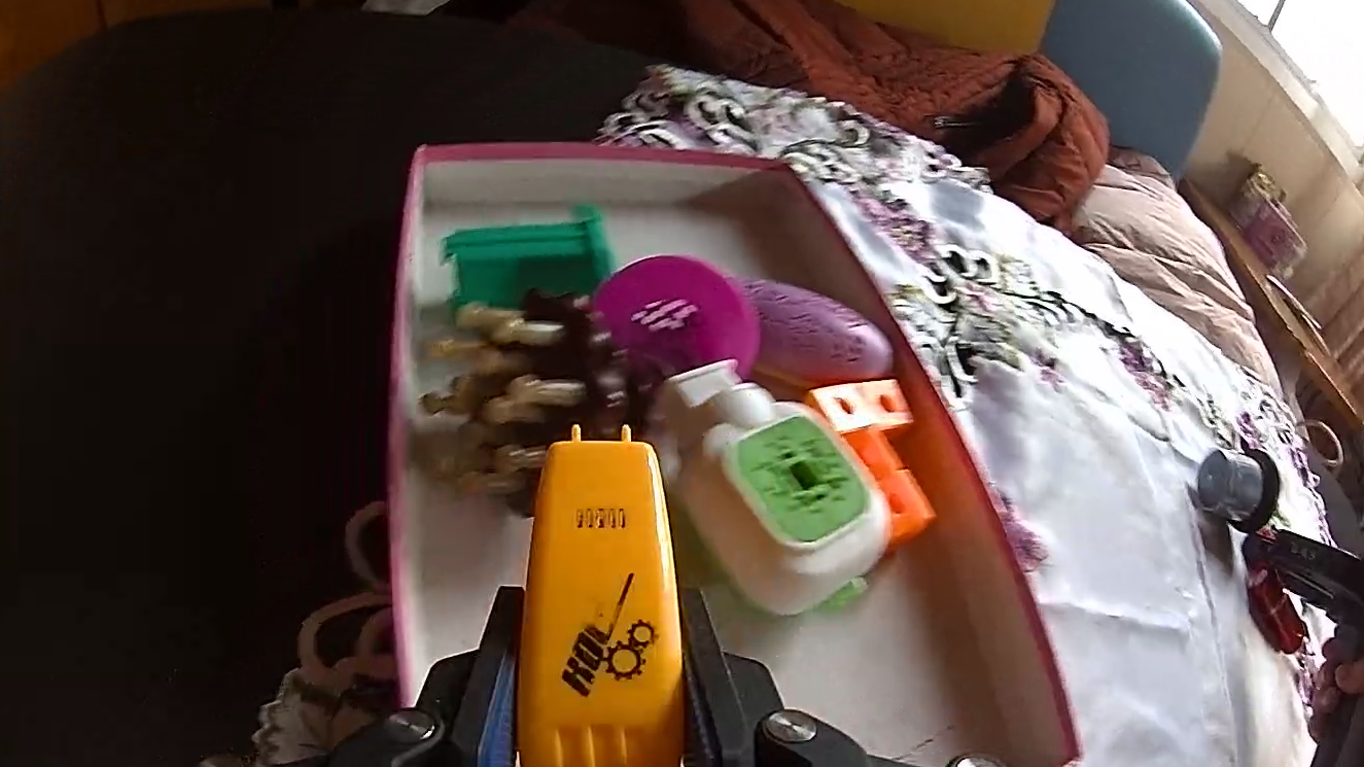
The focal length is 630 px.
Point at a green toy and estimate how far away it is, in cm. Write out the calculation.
Pixel: (505, 258)
Edges: (456, 273), (608, 245)
Size in pixels = sqrt((608 - 456)^2 + (273 - 245)^2) = 155 px
True size: about 5.4 cm
Depth = focal length * true size / size in pixels = 630 * 5.4 / 155 = 21.9 cm
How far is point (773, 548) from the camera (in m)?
0.153
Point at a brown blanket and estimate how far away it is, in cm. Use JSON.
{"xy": [1003, 110], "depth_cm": 56.4}
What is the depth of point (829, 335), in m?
0.222
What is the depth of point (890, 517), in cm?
18.5
